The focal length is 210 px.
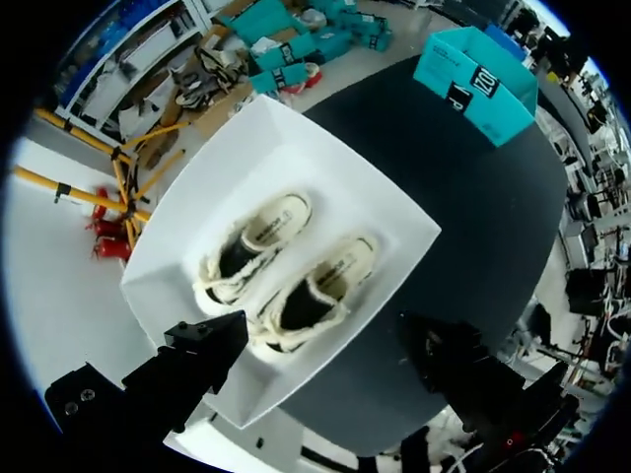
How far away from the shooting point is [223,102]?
1122 mm

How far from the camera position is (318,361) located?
218 millimetres

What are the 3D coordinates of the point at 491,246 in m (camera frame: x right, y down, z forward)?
(0.355, 0.008, 0.329)

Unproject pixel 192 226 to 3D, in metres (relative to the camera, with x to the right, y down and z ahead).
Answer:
(-0.233, -0.030, 0.326)

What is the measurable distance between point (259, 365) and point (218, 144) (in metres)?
0.380

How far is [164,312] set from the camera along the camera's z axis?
0.272m

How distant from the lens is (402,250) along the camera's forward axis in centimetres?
29.9

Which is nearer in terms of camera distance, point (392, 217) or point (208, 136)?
point (392, 217)

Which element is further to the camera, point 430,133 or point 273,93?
point 273,93

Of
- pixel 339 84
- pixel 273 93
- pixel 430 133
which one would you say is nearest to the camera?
pixel 430 133

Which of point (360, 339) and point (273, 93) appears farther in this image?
point (273, 93)

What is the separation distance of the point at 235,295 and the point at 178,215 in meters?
0.158

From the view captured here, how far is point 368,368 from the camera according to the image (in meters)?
0.325

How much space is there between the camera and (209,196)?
0.313 m

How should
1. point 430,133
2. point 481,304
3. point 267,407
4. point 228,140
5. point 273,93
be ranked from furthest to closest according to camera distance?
1. point 273,93
2. point 430,133
3. point 481,304
4. point 228,140
5. point 267,407

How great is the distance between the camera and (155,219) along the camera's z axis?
0.235 m

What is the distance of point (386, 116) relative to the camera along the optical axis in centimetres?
36.8

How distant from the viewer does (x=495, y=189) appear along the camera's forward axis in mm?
338

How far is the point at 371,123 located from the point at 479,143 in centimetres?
27.8

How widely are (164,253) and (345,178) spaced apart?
33.8 cm

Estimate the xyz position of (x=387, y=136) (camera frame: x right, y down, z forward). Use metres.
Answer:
(0.133, -0.213, 0.363)

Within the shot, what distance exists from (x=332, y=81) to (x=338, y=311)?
1613 millimetres

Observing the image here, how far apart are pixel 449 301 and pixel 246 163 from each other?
445mm
